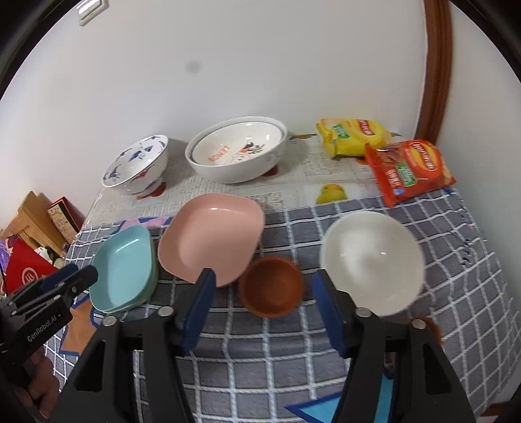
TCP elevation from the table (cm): 11.0
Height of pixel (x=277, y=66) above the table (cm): 17.7
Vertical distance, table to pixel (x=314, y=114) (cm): 4.8
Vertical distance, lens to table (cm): 23.3
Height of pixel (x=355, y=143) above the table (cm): 3.8
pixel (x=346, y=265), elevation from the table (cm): 2.1
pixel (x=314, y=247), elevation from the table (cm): 0.0
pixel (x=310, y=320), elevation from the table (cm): 0.0
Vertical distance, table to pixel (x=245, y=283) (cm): 2.4
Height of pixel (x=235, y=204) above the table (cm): 2.2
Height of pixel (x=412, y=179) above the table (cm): 4.3
